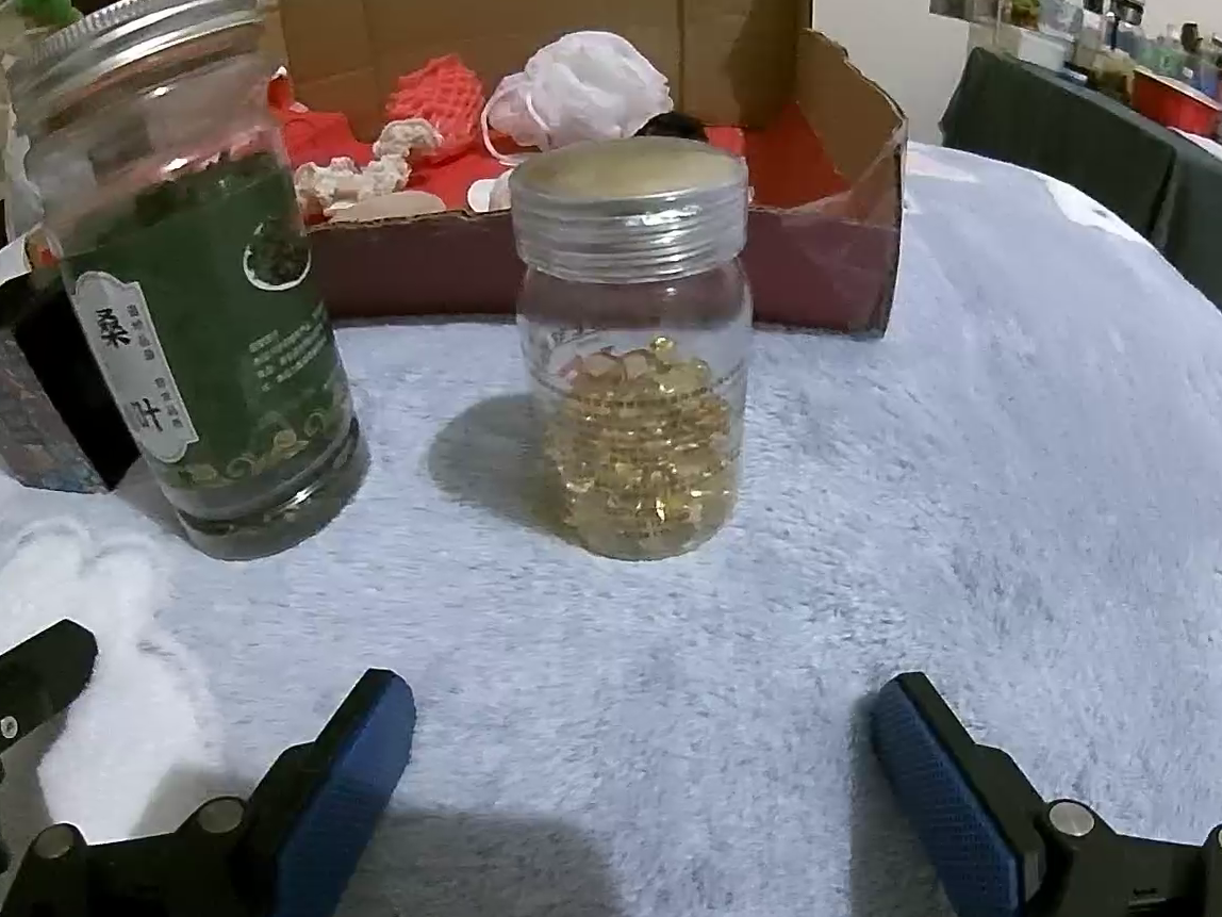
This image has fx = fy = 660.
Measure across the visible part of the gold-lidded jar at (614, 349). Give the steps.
Real size: about 4.1 cm
Edge pixels: (524, 354), (749, 342)
Size in the image = sqrt((749 - 524)^2 + (354 - 342)^2) = 225 px
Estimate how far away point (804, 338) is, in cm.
19.4
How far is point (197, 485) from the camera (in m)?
0.121
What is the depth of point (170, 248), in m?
0.090
